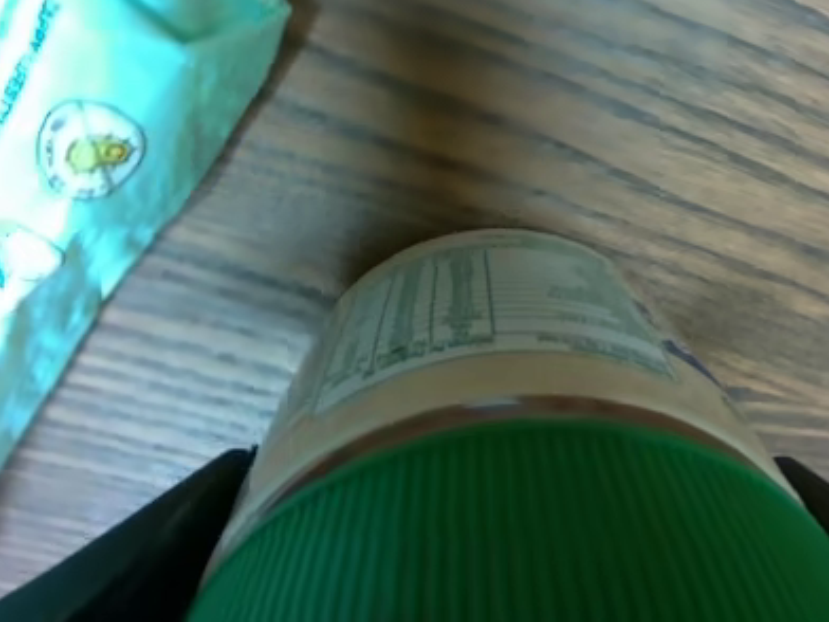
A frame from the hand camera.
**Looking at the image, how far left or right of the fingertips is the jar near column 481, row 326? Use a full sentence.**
The horizontal offset in the image from the tool tip to the jar near column 481, row 326 is 0.4 centimetres left.

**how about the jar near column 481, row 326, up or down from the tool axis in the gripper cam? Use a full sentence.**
To aim directly at the jar near column 481, row 326, the end effector must shift, in its own camera frame, up.

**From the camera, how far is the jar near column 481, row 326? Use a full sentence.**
The jar near column 481, row 326 lies at roughly 7.5 centimetres from the camera.

